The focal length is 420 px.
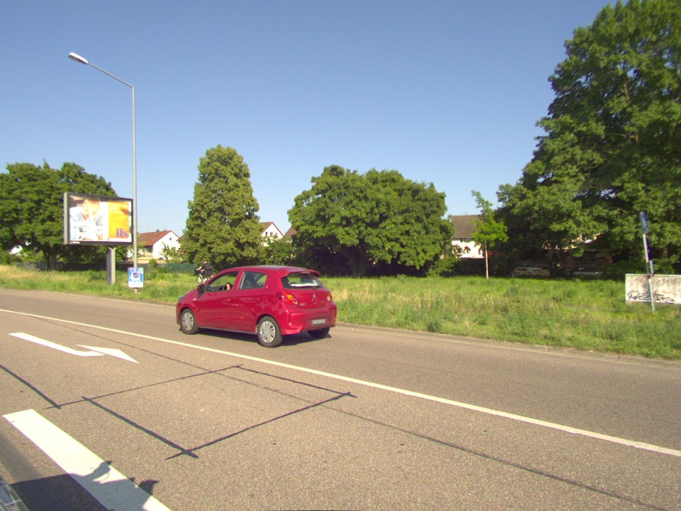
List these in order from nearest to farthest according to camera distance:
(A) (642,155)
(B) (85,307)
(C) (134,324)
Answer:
(C) (134,324), (B) (85,307), (A) (642,155)

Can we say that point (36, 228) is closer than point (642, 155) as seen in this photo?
No

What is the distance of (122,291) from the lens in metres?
20.2

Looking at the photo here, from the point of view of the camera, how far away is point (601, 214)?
1189 inches

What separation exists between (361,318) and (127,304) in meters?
13.2

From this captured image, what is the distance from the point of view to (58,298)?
1970 cm

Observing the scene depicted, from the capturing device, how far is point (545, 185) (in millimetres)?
37635

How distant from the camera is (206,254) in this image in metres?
46.6

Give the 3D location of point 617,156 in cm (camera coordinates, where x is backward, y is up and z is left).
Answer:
(-3063, 668, -1915)

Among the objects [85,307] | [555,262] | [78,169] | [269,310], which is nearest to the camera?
[269,310]

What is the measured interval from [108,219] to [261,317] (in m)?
21.1

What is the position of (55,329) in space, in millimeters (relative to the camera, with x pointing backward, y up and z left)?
(-9568, -1679, 6670)

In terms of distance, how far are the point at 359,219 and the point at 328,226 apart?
10.2 ft

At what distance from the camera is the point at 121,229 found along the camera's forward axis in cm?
2502

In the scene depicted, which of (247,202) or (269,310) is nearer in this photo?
(269,310)

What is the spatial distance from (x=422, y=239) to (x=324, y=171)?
1278 centimetres

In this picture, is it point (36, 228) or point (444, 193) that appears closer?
point (444, 193)

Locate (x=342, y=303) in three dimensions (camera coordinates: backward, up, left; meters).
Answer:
(-6.82, -0.75, -0.03)

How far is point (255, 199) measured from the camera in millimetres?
50247

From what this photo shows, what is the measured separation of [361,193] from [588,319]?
26471mm

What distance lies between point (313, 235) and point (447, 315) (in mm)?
27630

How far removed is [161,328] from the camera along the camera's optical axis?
1013 cm

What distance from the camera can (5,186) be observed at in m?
50.1
